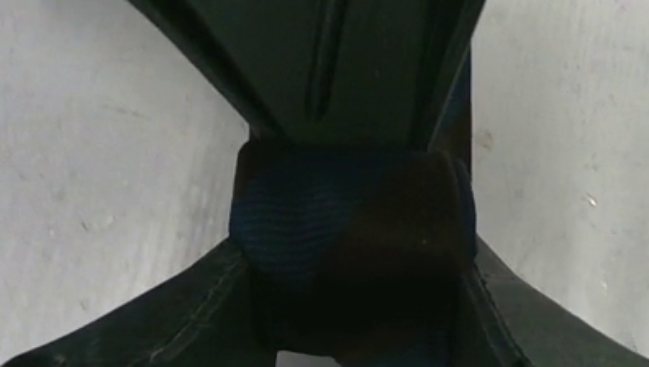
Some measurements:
How far off is the surface at (490, 161) from whoever took this picture? Answer: Around 6.8 inches
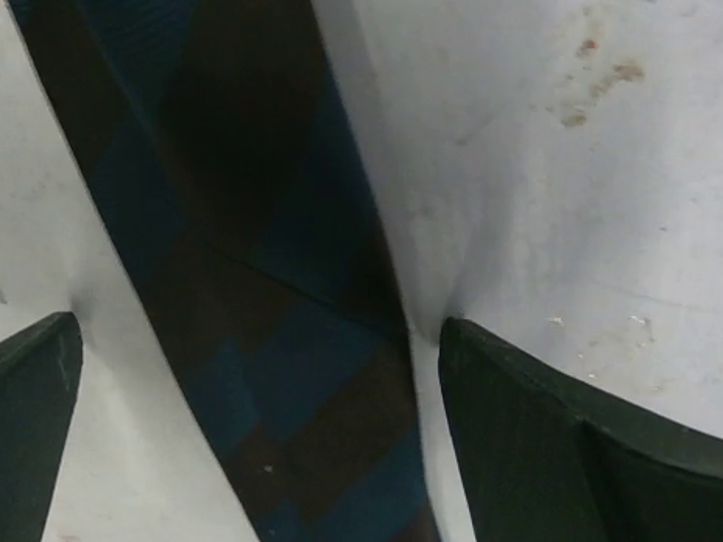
How far off is the surface at (176, 66) from whoever took this picture? Answer: Around 4.2 inches
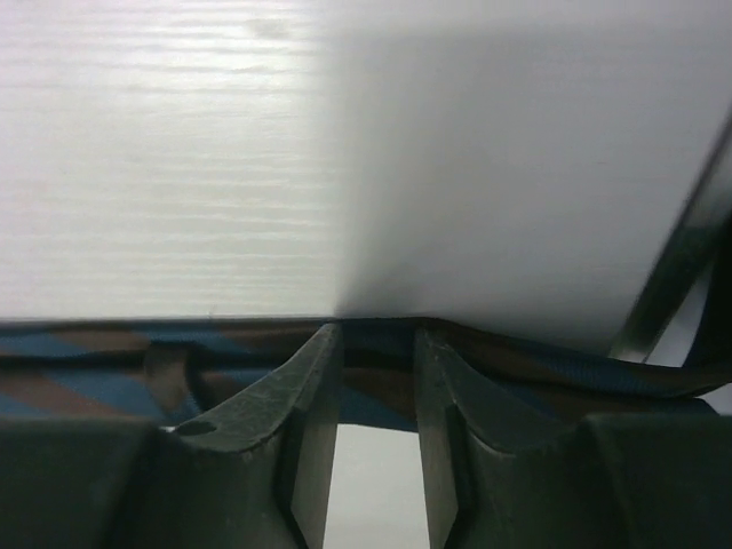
How far off is the surface at (287, 333) from whoever took this picture? Answer: Around 6.1 inches
